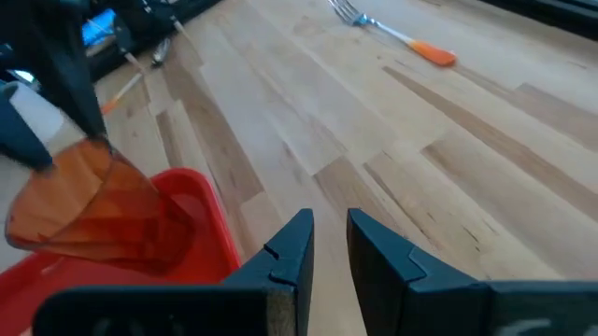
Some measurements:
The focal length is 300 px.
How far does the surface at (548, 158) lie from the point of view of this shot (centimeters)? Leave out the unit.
23.1

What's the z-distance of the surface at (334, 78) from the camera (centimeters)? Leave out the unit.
35.9

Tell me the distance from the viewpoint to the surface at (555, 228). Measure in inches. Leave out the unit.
8.1

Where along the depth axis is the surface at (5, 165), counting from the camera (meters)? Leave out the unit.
0.514

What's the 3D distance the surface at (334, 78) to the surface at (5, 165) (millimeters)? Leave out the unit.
576

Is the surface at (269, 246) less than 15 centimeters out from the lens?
yes

